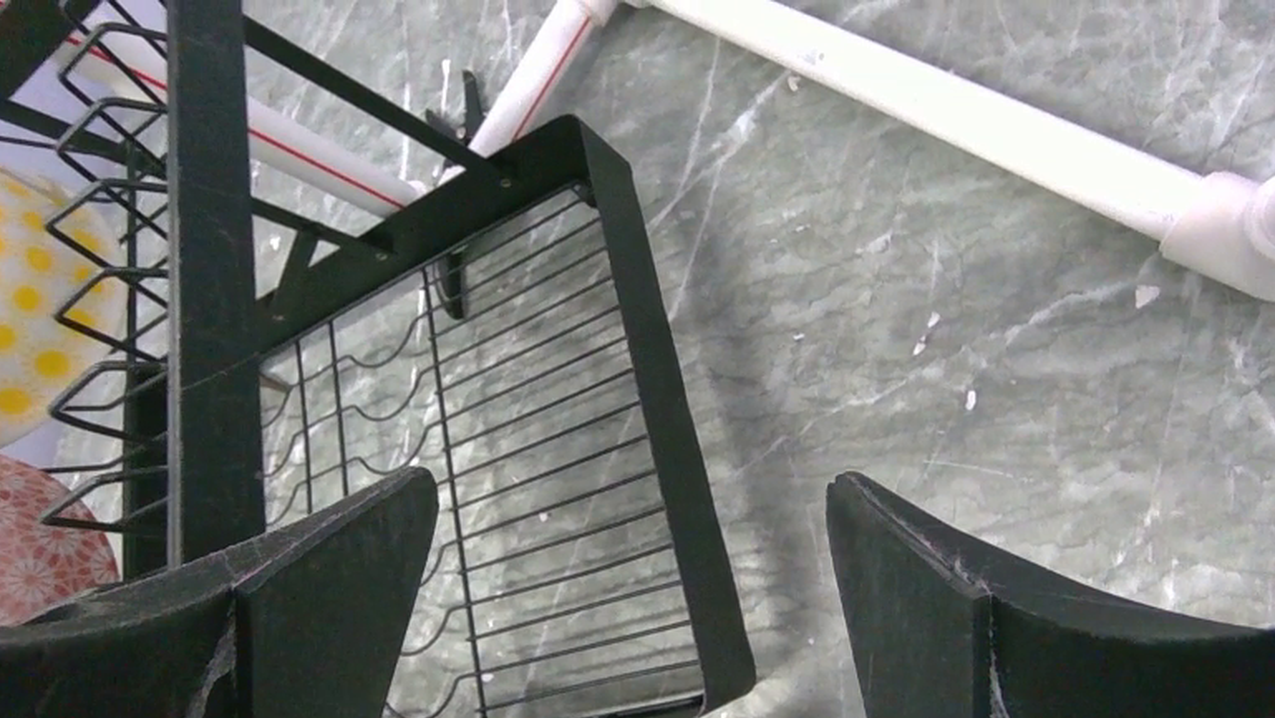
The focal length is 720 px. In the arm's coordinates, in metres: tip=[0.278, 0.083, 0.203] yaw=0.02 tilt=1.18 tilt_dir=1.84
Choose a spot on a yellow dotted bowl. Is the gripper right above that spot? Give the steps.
Yellow dotted bowl: at (17, 357)
Going straight down, the gripper lands at: (874, 529)
Offset right in the image ≈ -0.208 m
Offset up in the image ≈ 0.048 m
Image right, in the arm's axes = (cos(yaw), sin(yaw)) = (cos(0.02), sin(0.02)) = (1.000, 0.020)
Image up, in the arm's axes = (-sin(yaw), cos(yaw)) = (-0.020, 1.000)
Move = offset right × image right + offset up × image up = -0.208 × (1.000, 0.020) + 0.048 × (-0.020, 1.000) = (-0.209, 0.044) m
Goal = tip + move = (0.278, 0.083) + (-0.209, 0.044) = (0.069, 0.127) m
Length of the move = √((-0.209)² + 0.044²) = 0.214 m
Lined up (within 0.02 m)? 0.214 ≥ 0.02, so no
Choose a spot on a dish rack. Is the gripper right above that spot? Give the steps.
Dish rack: at (451, 347)
Going straight down, the gripper lands at: (874, 529)
Offset right in the image ≈ -0.258 m
Offset up in the image ≈ 0.120 m
Image right, in the arm's axes = (cos(yaw), sin(yaw)) = (cos(0.02), sin(0.02)) = (1.000, 0.020)
Image up, in the arm's axes = (-sin(yaw), cos(yaw)) = (-0.020, 1.000)
Move = offset right × image right + offset up × image up = -0.258 × (1.000, 0.020) + 0.120 × (-0.020, 1.000) = (-0.260, 0.115) m
Goal = tip + move = (0.278, 0.083) + (-0.260, 0.115) = (0.018, 0.198) m
Length of the move = √((-0.260)² + 0.115²) = 0.284 m
Lined up (within 0.02 m)? 0.284 ≥ 0.02, so no
